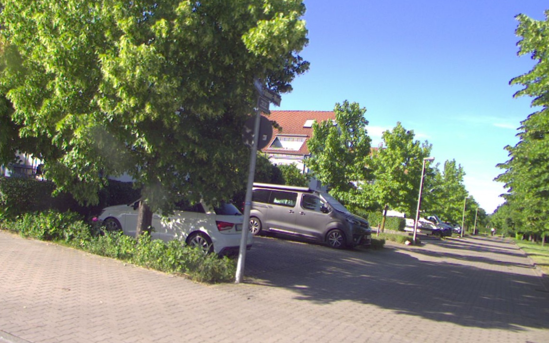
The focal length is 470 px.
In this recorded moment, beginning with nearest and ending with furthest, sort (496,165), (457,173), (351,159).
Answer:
(351,159), (496,165), (457,173)

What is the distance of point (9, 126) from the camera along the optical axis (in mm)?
10946

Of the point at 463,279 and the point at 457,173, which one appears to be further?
the point at 457,173

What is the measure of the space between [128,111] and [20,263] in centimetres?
294

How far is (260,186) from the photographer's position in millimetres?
18229

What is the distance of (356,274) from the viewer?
11.3 meters

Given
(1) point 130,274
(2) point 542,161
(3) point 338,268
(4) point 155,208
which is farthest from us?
(2) point 542,161

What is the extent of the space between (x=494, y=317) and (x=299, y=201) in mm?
9453

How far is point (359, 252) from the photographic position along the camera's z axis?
54.5 ft

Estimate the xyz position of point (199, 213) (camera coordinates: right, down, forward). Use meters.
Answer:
(-1.65, 0.88, 10.04)

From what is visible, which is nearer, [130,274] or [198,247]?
[130,274]

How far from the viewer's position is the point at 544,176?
53.6 ft

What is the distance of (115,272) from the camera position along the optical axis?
7322 millimetres

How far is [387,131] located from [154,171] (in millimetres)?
23207

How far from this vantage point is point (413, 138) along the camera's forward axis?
29856mm

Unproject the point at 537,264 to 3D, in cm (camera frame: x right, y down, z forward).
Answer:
(1211, 423, 2352)

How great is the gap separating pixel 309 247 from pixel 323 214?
1.53 m

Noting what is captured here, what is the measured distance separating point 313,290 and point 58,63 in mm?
5654

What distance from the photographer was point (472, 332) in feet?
23.2

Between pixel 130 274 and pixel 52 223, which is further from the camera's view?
pixel 52 223

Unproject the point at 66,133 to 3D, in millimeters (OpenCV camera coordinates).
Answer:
(-3847, -680, 8314)

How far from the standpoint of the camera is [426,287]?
35.9 feet

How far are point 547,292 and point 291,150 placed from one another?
40427 millimetres
